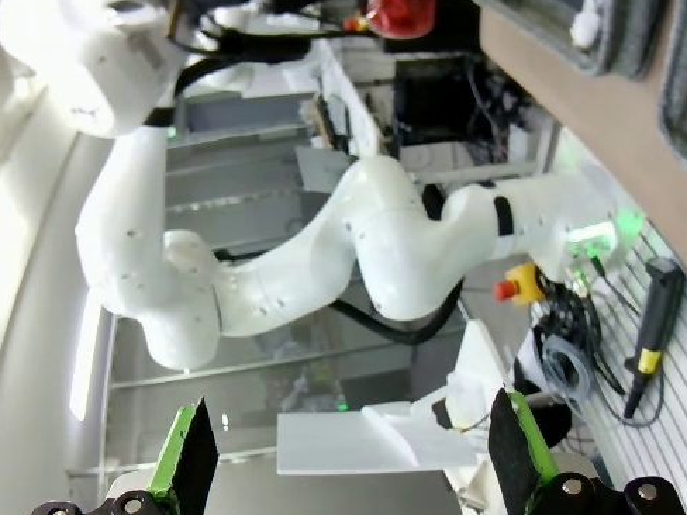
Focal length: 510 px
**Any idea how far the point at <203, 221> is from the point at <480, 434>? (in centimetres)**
336.2 centimetres

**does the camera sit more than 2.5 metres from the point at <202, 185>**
Yes

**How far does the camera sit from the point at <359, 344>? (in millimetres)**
3281 millimetres

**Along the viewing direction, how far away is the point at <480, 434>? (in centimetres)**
98.2 centimetres

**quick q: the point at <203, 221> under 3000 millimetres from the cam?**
No

